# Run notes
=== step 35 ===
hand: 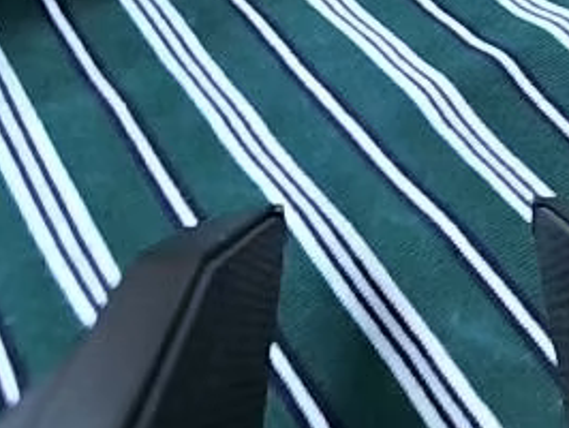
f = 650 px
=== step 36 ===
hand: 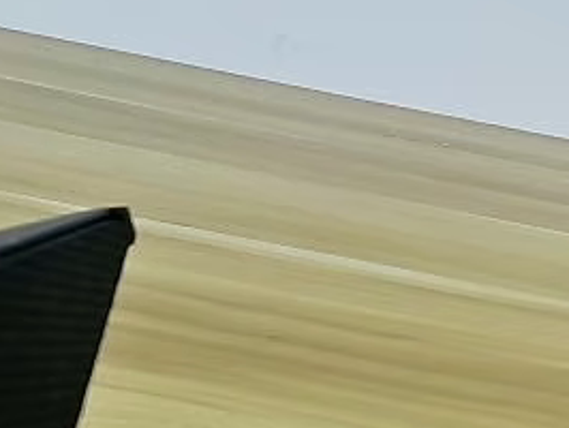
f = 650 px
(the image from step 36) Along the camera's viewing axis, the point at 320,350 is 26.3 cm out.
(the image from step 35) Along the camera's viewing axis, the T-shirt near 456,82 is 13.6 cm out.
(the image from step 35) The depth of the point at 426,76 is 13.8 cm.
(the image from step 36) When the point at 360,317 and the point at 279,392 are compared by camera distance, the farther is the point at 360,317.
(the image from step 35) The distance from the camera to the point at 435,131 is 13.1 cm.
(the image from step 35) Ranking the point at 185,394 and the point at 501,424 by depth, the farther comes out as the point at 501,424.
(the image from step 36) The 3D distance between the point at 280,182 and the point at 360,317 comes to 13.8 cm.
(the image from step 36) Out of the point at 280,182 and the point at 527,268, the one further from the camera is the point at 280,182.
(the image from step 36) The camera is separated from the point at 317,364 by 25.5 cm.
